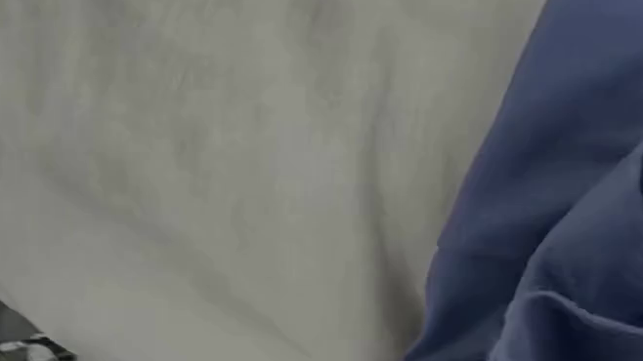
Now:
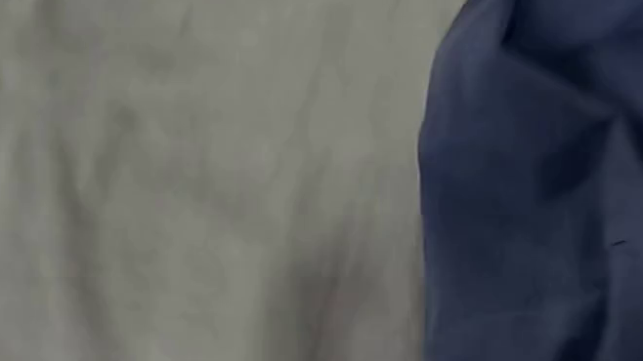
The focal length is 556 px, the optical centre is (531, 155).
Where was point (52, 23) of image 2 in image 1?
out of view
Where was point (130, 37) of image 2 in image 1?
out of view
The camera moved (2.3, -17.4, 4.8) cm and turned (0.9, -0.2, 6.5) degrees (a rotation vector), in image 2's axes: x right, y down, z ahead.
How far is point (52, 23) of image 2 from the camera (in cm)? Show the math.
Match in image 1: out of view, so can't triangulate
Depth ≈ 19.2 cm
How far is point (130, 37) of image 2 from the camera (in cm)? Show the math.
Match in image 1: out of view, so can't triangulate
Depth ≈ 18.8 cm
